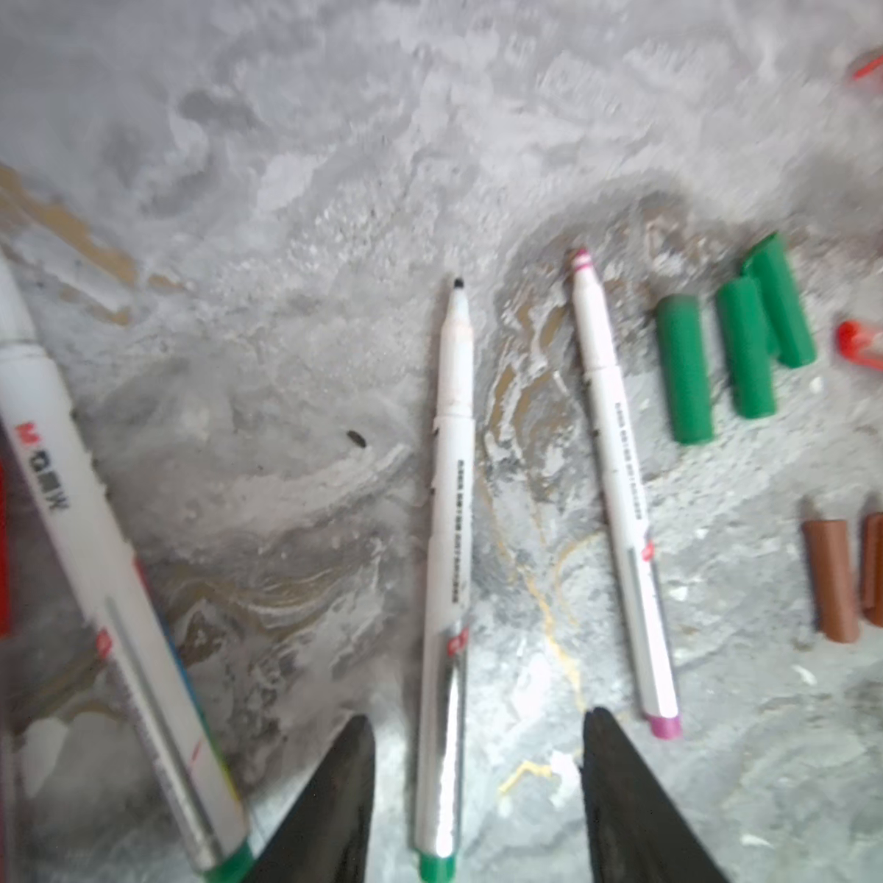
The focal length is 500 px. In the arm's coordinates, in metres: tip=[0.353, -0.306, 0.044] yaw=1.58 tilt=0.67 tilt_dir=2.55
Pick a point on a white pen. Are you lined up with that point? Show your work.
White pen: pixel (628, 507)
Going straight down, the gripper lands at: (436, 683)
Error right in the image ≈ 0.050 m
Error up in the image ≈ 0.040 m
Image right, in the arm's axes = (cos(yaw), sin(yaw)) = (cos(1.58), sin(1.58)) = (-0.009, 1.000)
Image up, in the arm's axes = (-sin(yaw), cos(yaw)) = (-1.000, -0.009)
Move = error right × image right + error up × image up = 0.050 × (-0.009, 1.000) + 0.040 × (-1.000, -0.009) = (-0.040, 0.050) m
Target = tip + move = (0.353, -0.306) + (-0.040, 0.050) = (0.313, -0.256) m
Distance to move = √((-0.040)² + 0.050²) = 0.064 m
Lined up (within 0.02 m)? 0.064 ≥ 0.02, so no
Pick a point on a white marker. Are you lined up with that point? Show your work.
White marker: pixel (29, 396)
Going straight down, the gripper lands at: (436, 683)
Error right in the image ≈ -0.076 m
Error up in the image ≈ 0.059 m
Image right, in the arm's axes = (cos(yaw), sin(yaw)) = (cos(1.58), sin(1.58)) = (-0.009, 1.000)
Image up, in the arm's axes = (-sin(yaw), cos(yaw)) = (-1.000, -0.009)
Move = error right × image right + error up × image up = -0.076 × (-0.009, 1.000) + 0.059 × (-1.000, -0.009) = (-0.058, -0.077) m
Target = tip + move = (0.353, -0.306) + (-0.058, -0.077) = (0.295, -0.383) m
Distance to move = √((-0.058)² + (-0.077)²) = 0.096 m
Lined up (within 0.02 m)? 0.096 ≥ 0.02, so no
